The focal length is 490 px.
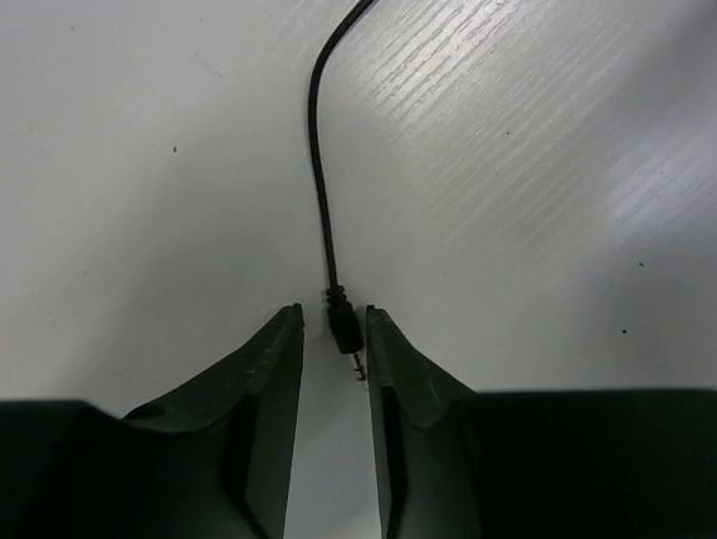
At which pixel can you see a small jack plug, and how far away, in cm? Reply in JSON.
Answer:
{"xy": [345, 325], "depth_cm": 15.0}

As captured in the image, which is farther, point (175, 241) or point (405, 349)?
point (175, 241)

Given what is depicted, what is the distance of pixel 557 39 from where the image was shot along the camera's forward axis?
13.4 centimetres

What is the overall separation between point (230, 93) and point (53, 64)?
4.8 cm

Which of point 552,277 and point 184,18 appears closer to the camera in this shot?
point 184,18

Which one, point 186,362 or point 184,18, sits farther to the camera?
point 186,362

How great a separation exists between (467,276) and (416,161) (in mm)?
38

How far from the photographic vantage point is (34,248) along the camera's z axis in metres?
0.144

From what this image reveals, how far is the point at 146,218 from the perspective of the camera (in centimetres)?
14.3

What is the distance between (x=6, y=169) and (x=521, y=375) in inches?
6.57

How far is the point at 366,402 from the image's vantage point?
16.1 cm

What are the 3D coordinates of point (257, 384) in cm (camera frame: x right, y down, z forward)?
(-1.8, 2.1, 8.9)

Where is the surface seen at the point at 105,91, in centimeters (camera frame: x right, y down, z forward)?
(-7.0, -4.9, 13.3)

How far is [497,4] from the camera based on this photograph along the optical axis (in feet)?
0.432

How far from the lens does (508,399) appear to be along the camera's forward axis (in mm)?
35

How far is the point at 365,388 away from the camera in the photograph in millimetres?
159

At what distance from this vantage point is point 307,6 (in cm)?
13.0

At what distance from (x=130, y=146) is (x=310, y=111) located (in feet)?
0.170

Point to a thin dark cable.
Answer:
[316, 144]
